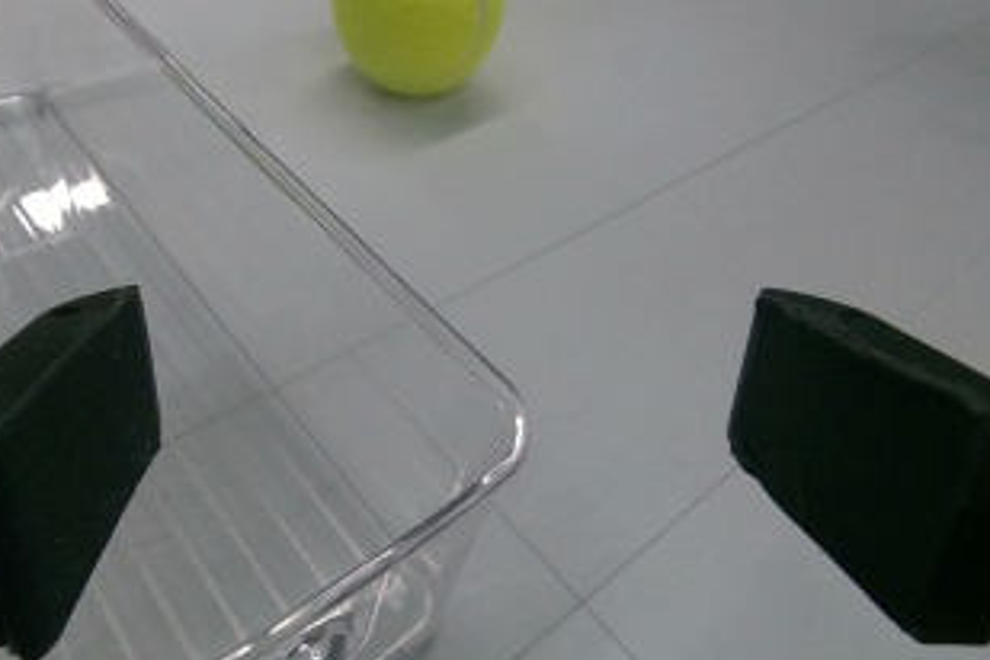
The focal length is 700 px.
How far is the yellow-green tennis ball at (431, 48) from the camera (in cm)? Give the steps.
Physical size ≈ 5.5 cm
Opposite edges: (347, 48), (491, 48)
Size in the image = 491 - 347 = 144 px
Depth = focal length · physical size / size in the image = 700 · 5.5 / 144 = 26.7 cm
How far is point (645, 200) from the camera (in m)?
0.261
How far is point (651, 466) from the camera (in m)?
0.186
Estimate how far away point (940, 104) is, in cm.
33.2
